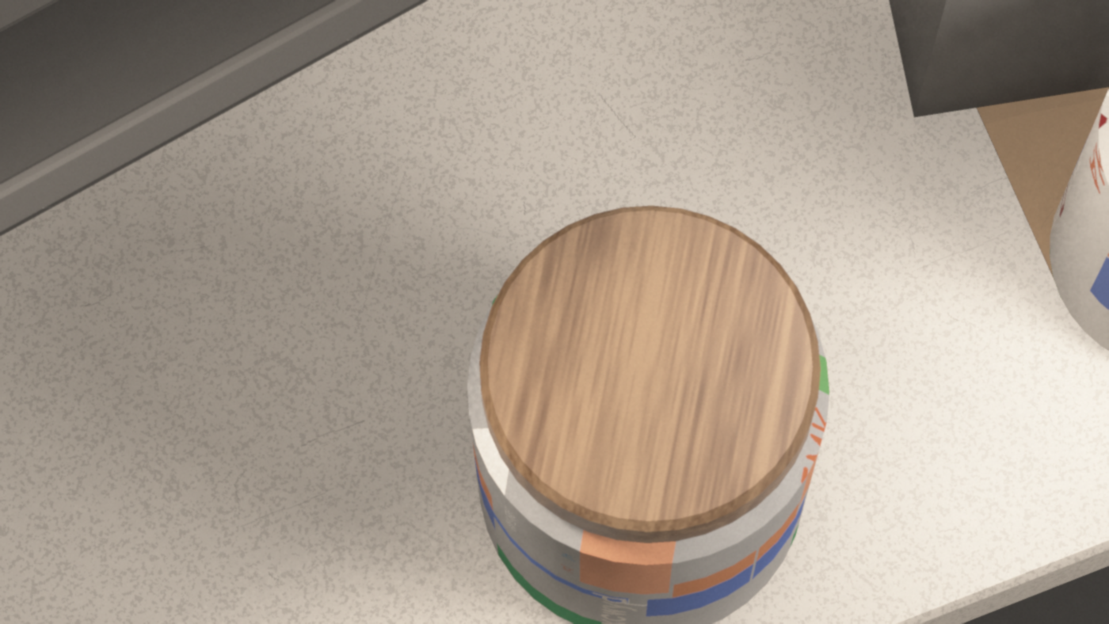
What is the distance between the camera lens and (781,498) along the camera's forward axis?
0.71 m

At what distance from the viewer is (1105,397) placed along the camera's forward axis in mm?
816

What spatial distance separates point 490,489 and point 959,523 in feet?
0.47

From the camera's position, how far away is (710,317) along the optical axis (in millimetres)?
709

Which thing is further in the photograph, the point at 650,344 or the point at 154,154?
the point at 154,154

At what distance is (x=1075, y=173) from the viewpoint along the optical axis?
30.87 inches

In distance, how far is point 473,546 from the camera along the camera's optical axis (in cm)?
80.4

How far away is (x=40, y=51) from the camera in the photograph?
0.77 meters

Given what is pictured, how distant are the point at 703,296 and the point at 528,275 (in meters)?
0.04

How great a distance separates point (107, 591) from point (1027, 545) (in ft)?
0.79

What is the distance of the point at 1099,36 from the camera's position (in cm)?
80.5

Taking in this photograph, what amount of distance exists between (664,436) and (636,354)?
0.02m

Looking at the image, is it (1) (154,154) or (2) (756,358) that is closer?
(2) (756,358)

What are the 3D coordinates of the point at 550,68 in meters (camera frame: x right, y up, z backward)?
(-0.001, 0.067, -0.846)

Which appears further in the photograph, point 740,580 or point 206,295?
point 206,295

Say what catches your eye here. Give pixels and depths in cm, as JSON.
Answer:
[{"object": "jar", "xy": [645, 417], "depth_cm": 70.2}]

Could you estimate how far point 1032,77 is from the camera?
825mm

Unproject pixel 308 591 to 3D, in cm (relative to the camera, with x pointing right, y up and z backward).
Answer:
(-6.4, -7.3, -80.1)
